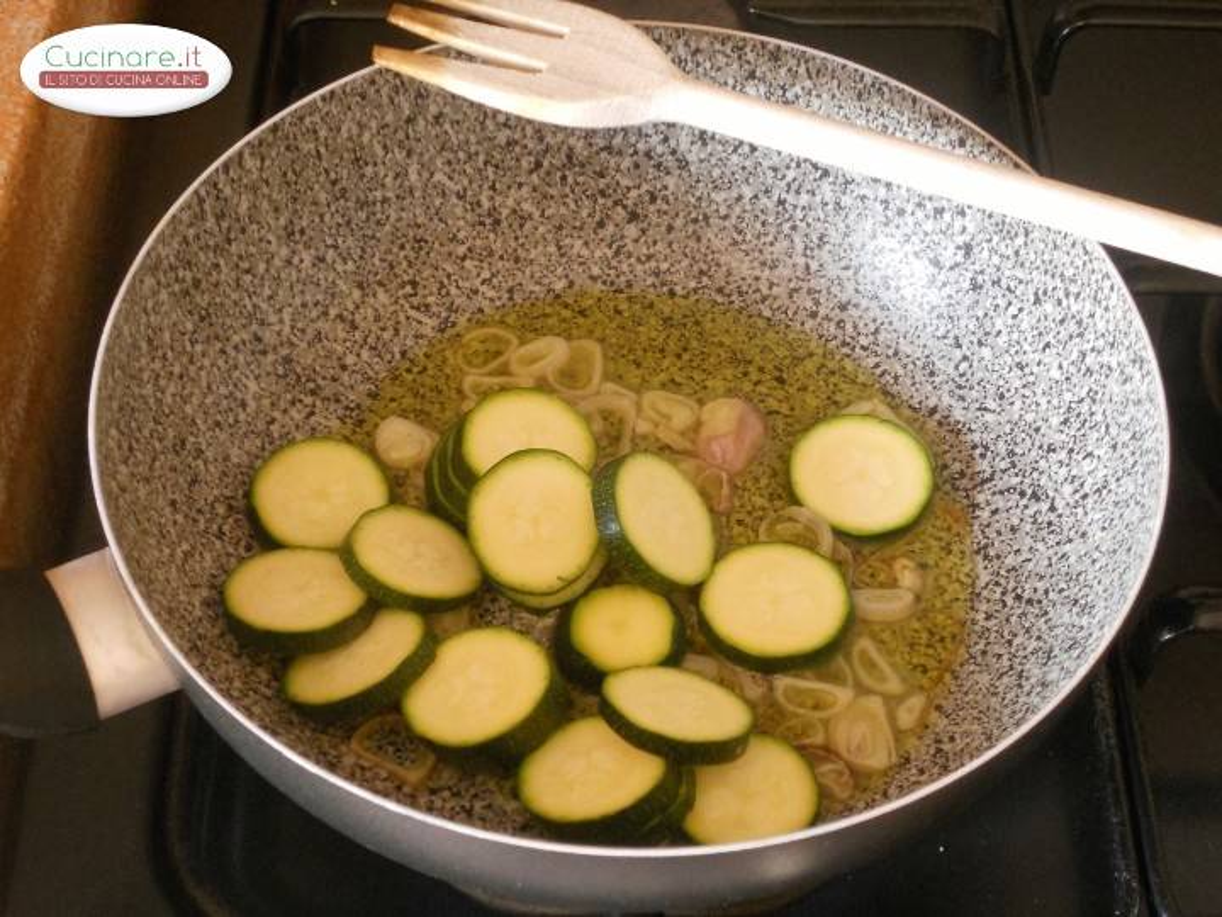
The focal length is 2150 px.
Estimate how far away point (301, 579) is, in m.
0.584
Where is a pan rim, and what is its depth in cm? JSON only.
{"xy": [622, 851], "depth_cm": 48.7}
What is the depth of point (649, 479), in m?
0.594
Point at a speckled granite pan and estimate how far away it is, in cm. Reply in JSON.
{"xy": [662, 223], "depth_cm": 68.1}
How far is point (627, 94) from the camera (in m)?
0.574
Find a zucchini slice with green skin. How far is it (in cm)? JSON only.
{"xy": [596, 783], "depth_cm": 54.7}
